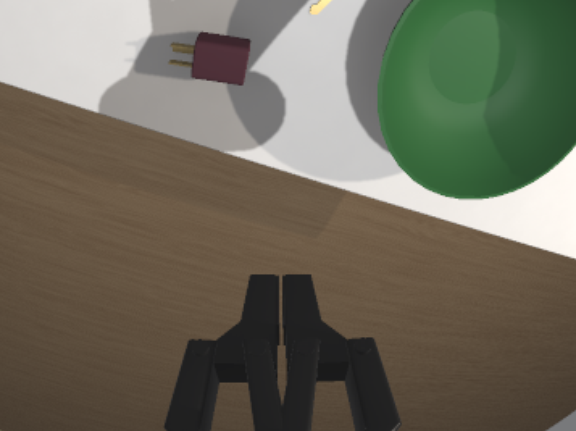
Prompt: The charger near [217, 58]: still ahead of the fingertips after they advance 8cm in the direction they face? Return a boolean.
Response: true

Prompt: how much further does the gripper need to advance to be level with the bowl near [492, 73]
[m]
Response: ~0.213m

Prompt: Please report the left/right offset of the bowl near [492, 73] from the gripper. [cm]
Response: 17.5cm right

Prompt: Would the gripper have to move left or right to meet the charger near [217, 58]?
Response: left

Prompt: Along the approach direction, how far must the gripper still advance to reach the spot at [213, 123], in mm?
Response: ~206mm

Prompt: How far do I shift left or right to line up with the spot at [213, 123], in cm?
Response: 5.2cm left

